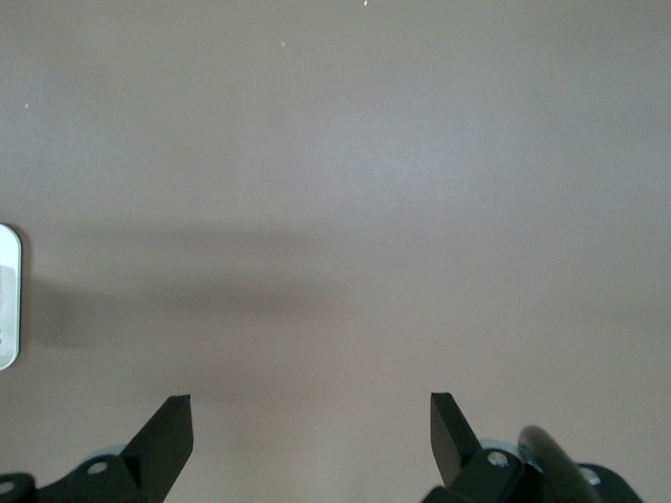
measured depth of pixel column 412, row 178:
57.2 centimeters
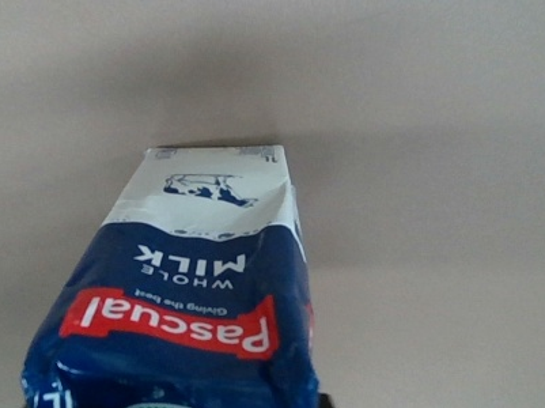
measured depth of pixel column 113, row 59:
26.7 centimeters
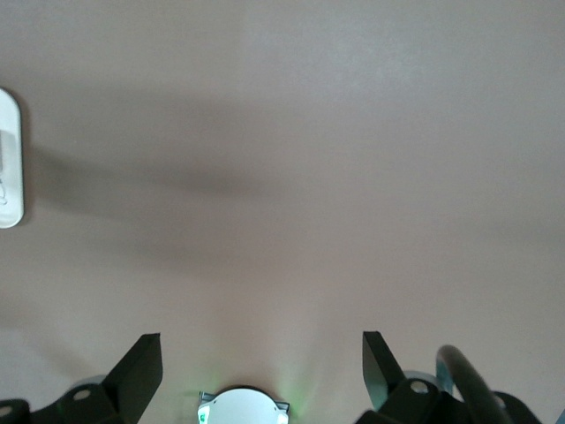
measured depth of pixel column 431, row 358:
66.8 centimeters
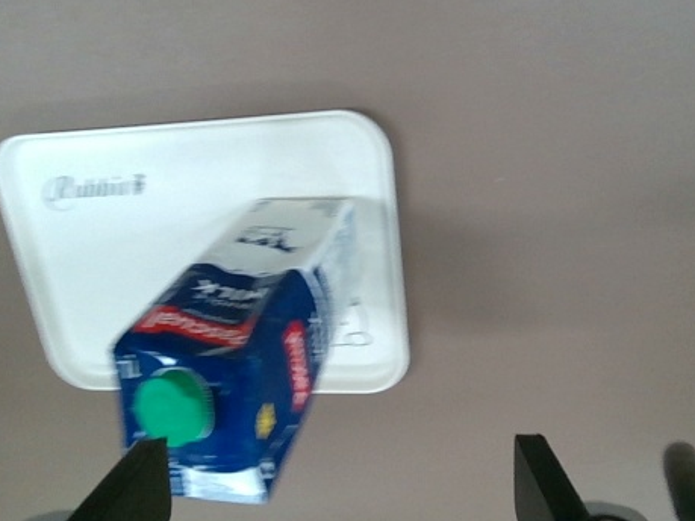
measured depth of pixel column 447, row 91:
37.7 centimeters
